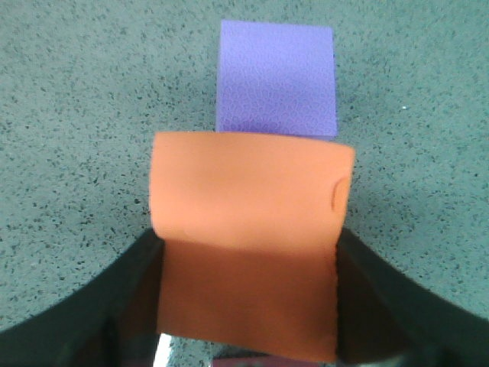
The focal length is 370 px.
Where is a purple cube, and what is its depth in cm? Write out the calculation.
Position in the image: (276, 73)
Opposite edges: (218, 75), (334, 83)
Size in the image = sqrt((334 - 218)**2 + (83 - 75)**2) = 116 px
Real size ~ 6.0 cm
Distance from the camera = focal length * real size / size in the image = 370 * 6.0 / 116 = 19.1 cm
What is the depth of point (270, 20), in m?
0.26
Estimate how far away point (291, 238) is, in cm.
10.6
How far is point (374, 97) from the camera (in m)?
0.26
